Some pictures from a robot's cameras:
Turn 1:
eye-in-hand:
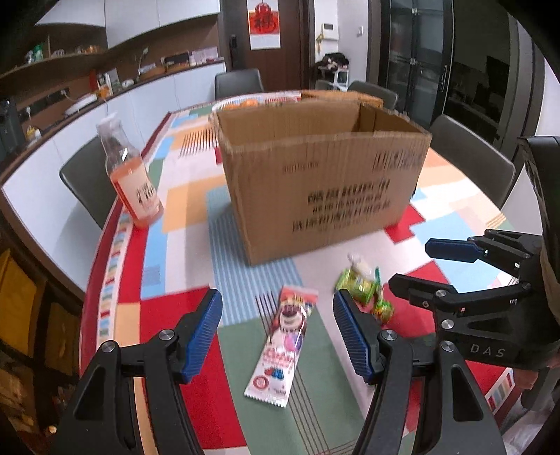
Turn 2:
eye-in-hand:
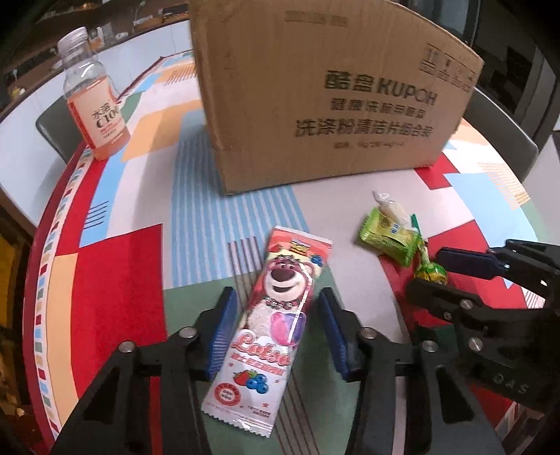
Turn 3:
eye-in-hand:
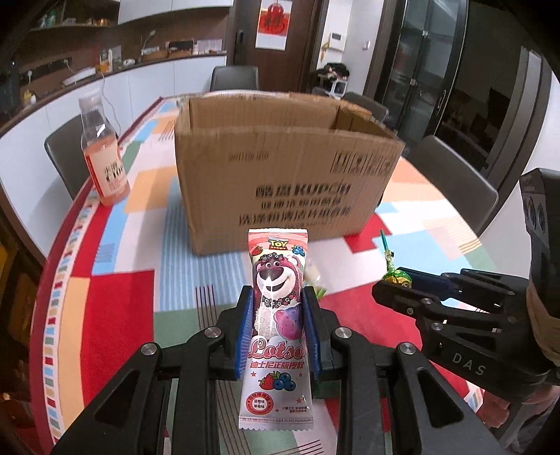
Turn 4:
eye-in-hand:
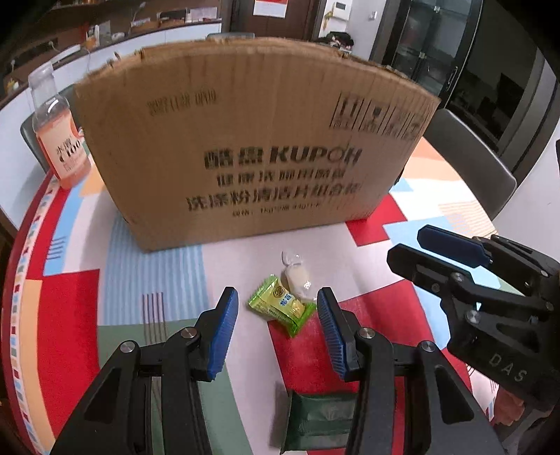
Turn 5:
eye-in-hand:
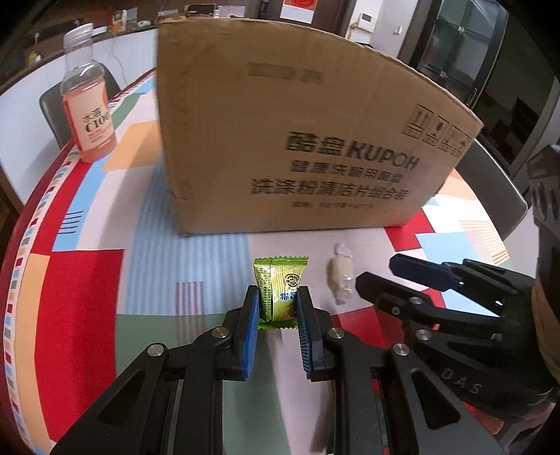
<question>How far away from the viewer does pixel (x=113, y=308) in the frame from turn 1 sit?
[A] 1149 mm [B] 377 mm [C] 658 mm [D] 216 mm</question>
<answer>[D] 216 mm</answer>
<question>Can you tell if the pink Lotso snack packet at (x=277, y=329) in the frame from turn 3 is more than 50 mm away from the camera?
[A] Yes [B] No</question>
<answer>[A] Yes</answer>
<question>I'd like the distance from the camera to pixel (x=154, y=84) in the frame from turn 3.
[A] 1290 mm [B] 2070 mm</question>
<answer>[A] 1290 mm</answer>
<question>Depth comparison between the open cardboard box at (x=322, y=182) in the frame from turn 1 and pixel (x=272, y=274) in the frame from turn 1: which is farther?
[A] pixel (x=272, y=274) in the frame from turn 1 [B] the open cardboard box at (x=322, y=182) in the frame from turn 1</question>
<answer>[A] pixel (x=272, y=274) in the frame from turn 1</answer>
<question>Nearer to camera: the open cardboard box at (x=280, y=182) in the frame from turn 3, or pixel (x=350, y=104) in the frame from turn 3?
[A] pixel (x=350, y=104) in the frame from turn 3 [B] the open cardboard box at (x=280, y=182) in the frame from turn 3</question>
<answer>[B] the open cardboard box at (x=280, y=182) in the frame from turn 3</answer>
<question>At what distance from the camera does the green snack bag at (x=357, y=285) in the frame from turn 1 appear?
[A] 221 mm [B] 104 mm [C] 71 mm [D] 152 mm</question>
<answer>[A] 221 mm</answer>
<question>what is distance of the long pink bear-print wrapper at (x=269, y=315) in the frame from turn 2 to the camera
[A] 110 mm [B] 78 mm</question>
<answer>[A] 110 mm</answer>
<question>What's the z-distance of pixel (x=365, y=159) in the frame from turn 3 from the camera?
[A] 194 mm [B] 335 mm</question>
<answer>[A] 194 mm</answer>
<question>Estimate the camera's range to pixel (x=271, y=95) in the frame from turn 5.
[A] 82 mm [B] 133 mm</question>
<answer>[A] 82 mm</answer>
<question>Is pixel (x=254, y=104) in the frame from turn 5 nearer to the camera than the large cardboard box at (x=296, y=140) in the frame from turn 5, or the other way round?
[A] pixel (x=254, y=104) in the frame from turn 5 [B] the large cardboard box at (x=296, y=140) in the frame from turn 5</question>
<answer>[A] pixel (x=254, y=104) in the frame from turn 5</answer>
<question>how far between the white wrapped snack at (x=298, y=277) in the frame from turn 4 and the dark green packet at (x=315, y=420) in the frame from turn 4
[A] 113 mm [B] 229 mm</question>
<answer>[A] 113 mm</answer>
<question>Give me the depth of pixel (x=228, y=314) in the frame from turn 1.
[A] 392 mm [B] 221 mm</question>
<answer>[B] 221 mm</answer>
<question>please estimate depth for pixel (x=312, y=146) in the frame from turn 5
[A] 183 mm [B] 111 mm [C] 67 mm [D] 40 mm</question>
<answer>[B] 111 mm</answer>
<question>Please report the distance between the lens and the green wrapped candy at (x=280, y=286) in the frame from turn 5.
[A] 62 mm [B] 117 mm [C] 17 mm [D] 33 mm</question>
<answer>[B] 117 mm</answer>
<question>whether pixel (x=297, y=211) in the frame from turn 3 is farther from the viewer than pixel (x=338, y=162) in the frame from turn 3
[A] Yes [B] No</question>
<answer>[A] Yes</answer>
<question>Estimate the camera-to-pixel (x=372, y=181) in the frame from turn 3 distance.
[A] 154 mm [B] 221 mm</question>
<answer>[B] 221 mm</answer>
